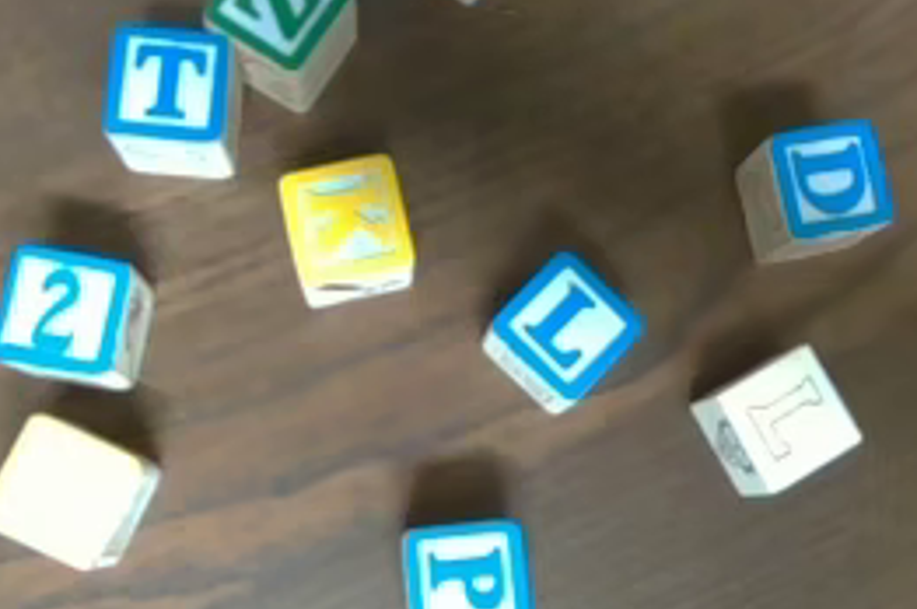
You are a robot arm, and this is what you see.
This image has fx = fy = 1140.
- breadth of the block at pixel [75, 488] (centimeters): 3
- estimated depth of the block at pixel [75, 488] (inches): 11
